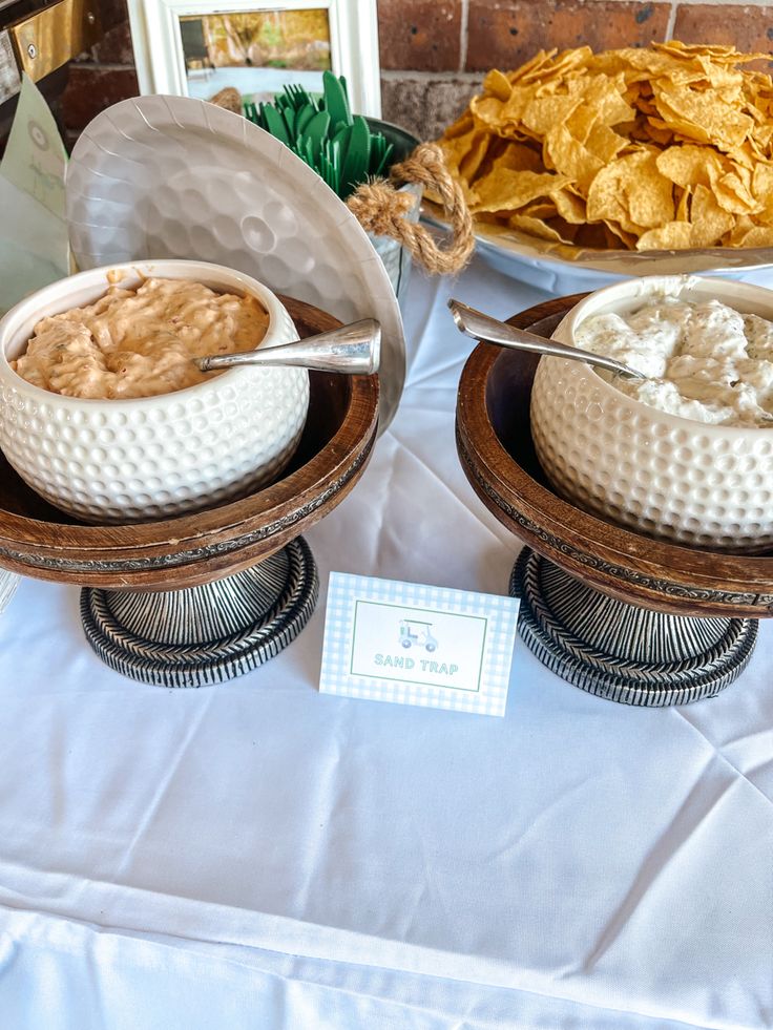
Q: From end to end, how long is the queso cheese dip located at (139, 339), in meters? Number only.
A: 0.137
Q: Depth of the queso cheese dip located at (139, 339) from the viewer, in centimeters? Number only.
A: 66.1
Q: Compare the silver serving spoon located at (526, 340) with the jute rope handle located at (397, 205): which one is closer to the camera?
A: silver serving spoon
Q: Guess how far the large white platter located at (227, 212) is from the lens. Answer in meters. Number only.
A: 0.738
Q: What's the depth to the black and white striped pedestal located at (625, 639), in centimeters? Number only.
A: 70.6
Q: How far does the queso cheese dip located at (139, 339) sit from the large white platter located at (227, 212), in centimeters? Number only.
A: 12.2
